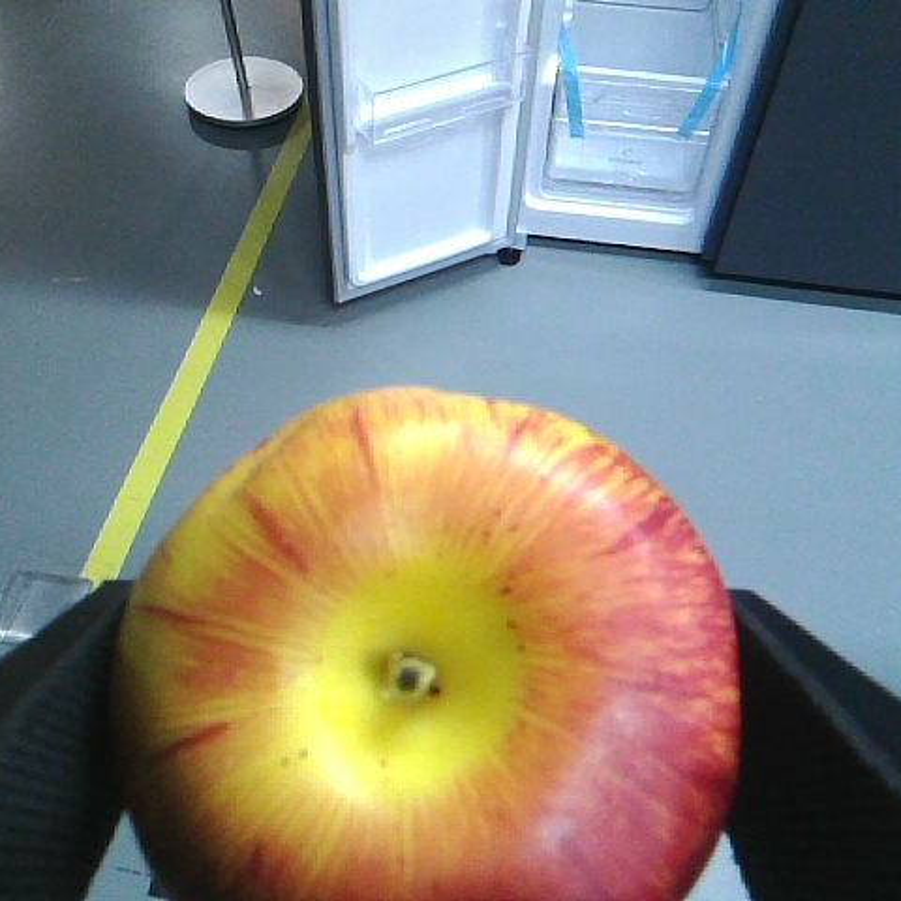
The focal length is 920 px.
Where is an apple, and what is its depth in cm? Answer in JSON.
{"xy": [425, 657], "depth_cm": 9.9}
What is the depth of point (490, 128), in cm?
156.7
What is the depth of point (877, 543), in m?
1.427
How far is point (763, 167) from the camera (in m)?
1.592
